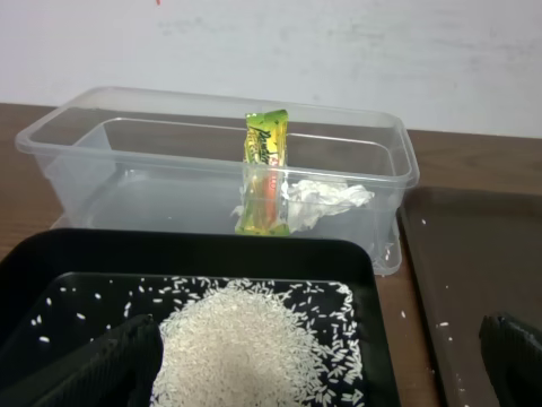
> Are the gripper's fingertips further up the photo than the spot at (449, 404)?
Yes.
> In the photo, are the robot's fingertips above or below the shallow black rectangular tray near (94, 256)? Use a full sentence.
The robot's fingertips appear below the shallow black rectangular tray near (94, 256) in the photo.
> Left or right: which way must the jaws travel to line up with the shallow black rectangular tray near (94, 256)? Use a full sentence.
The side of the gripper that the shallow black rectangular tray near (94, 256) is on is the left.
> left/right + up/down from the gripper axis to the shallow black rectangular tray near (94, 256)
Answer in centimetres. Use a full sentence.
Move the gripper 18.5 centimetres to the left and 9.9 centimetres down.
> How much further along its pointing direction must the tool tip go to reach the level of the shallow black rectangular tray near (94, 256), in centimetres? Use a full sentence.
In the gripper's forward direction, the gap from the tips to the shallow black rectangular tray near (94, 256) measures 18.0 centimetres.
